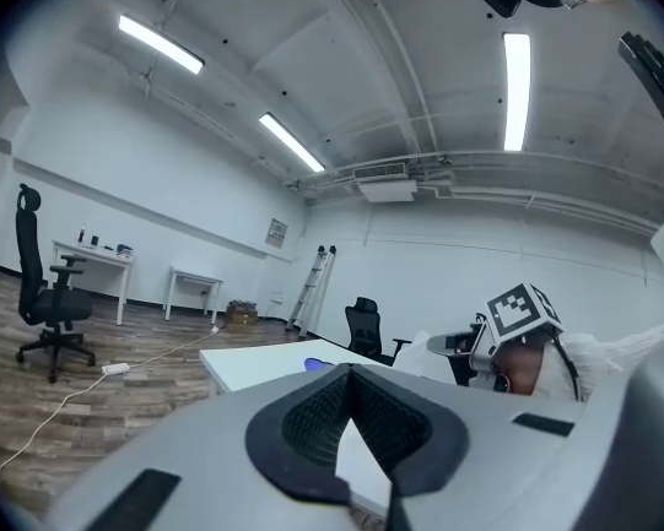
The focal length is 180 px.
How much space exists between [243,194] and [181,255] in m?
1.53

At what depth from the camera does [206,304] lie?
116.59 inches

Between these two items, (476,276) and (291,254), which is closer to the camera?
(476,276)

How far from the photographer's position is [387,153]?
274.7cm

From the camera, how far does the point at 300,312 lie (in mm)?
3593

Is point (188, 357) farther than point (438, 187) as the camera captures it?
No

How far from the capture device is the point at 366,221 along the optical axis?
11.493 ft

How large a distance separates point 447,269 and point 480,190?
1.19 metres

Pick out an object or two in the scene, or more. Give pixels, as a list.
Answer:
- lid (316,363)

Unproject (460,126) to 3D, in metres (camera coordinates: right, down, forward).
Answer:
(1.685, -1.914, 1.840)

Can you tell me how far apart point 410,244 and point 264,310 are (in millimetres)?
3220

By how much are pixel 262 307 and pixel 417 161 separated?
396.1 cm

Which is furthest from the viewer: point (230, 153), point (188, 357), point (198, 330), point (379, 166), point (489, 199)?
point (230, 153)

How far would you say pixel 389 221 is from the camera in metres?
3.23

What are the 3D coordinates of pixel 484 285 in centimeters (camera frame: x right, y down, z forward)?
(209.3, 24.9, 207.2)

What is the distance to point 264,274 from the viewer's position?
3817 millimetres

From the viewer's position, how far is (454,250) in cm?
243.1

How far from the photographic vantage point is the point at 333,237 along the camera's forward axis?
384.9 cm
